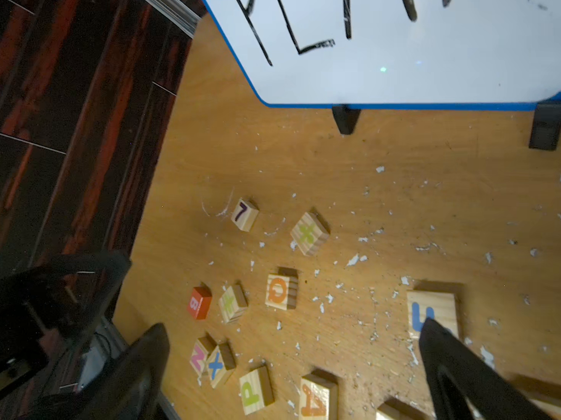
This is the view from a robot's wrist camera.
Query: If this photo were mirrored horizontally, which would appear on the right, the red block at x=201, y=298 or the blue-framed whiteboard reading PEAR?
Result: The red block
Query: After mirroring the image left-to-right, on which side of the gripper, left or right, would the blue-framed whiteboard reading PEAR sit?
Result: Left
